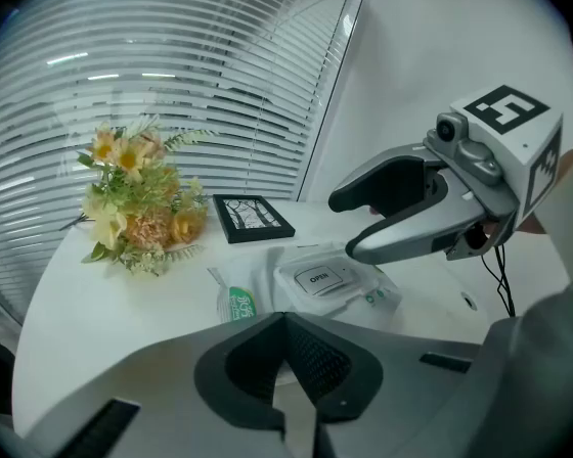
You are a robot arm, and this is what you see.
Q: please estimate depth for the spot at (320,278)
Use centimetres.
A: 13.7 centimetres.
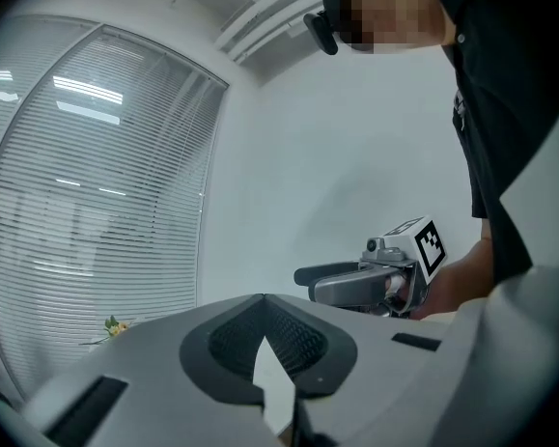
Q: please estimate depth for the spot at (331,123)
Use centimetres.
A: 66.1 centimetres.
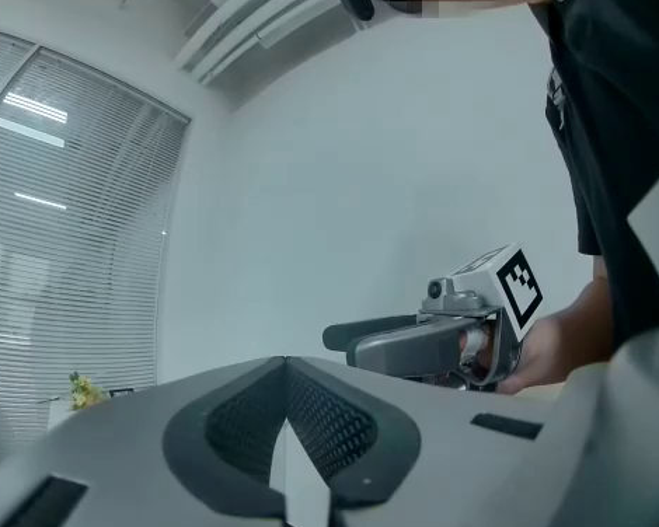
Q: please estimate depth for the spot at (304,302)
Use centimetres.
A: 82.9 centimetres.
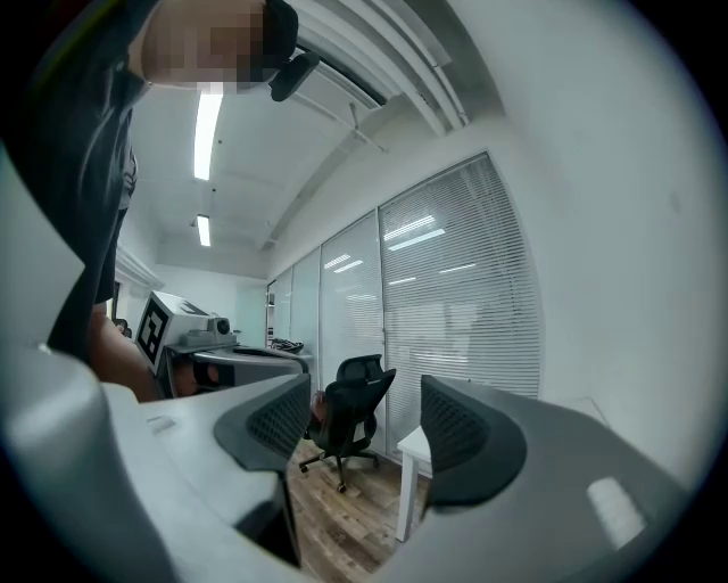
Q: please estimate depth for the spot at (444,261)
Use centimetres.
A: 115.2 centimetres.
